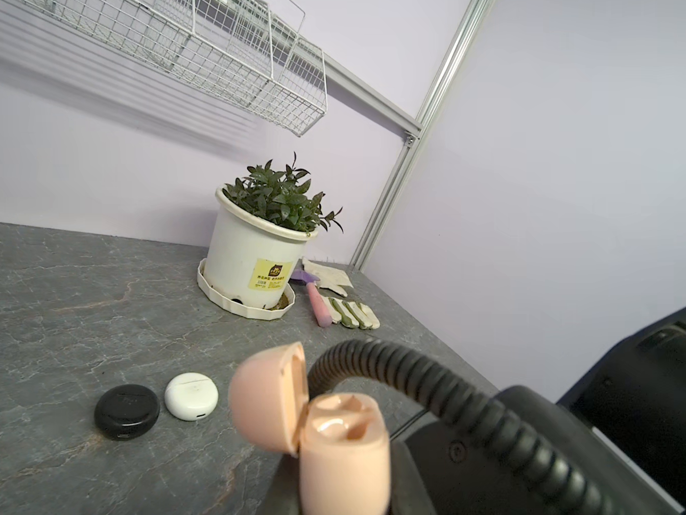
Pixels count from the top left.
how far the pink case near (338, 434) from pixel (599, 2)
[mm] 989
I want to know how far pixel (685, 375) is from pixel (41, 127). [mm] 686
Depth to the pink case near (338, 434), please. [mm] 73
Based on this photo, what's the distance between pixel (377, 35) and pixel (410, 295)? [mm] 576
How far is pixel (115, 317) from pixel (543, 354)? [mm] 770
